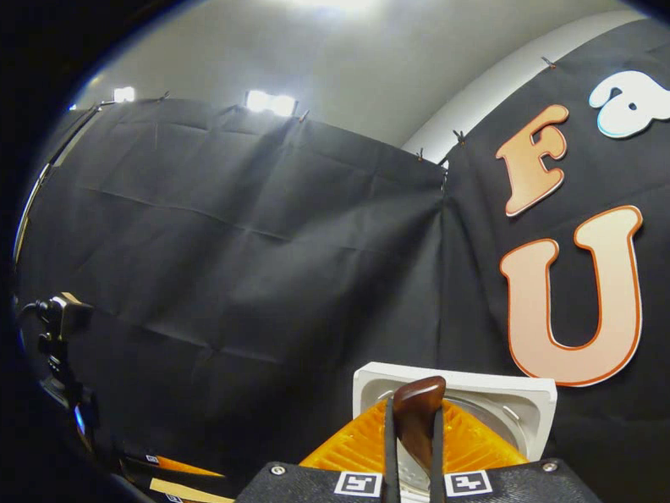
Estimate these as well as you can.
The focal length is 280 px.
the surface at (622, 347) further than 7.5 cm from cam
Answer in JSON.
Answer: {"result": true}
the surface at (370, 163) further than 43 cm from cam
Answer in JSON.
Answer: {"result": true}
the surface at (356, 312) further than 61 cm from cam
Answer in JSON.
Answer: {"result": true}
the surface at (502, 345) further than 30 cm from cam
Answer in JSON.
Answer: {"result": true}
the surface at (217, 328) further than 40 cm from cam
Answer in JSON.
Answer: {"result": true}
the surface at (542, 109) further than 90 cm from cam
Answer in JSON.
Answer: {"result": false}
